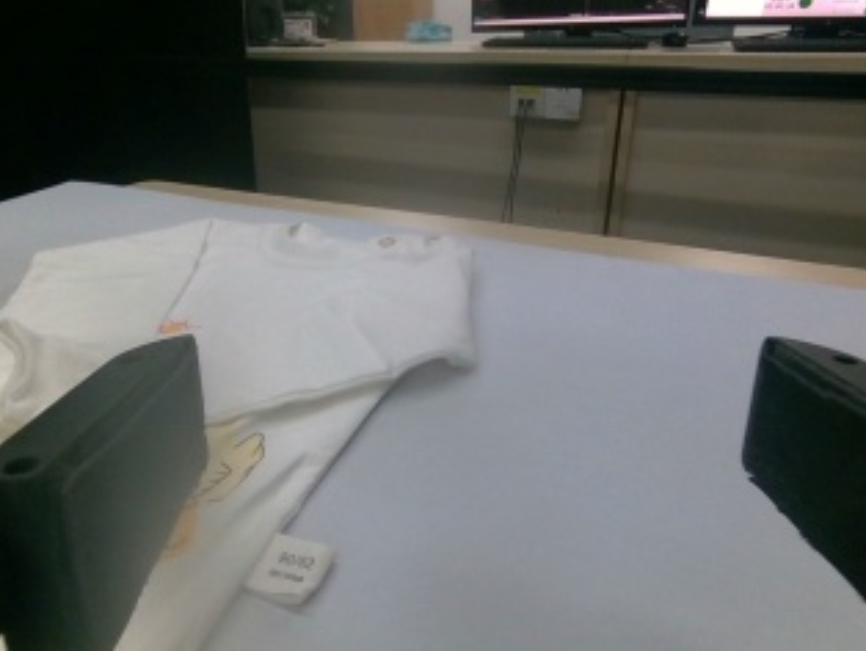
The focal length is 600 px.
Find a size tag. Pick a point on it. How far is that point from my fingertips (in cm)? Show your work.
Where the fingertips would meet: pixel (465, 353), depth ≈ 11.2 cm
Size tag: pixel (288, 575), depth ≈ 19.4 cm
Forward = object depth − fingertip depth = 19.4 − 11.2 = 8.2 cm
Right of the fingertips ≈ -5.1 cm
Down from the fingertips ≈ 7.7 cm
Distance = √(forward² + right² + down²) = √(8.2² + (-5.1)² + 7.7²) = 12.4 cm
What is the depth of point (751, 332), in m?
0.334
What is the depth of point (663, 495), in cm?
22.5
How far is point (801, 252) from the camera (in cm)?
138.7
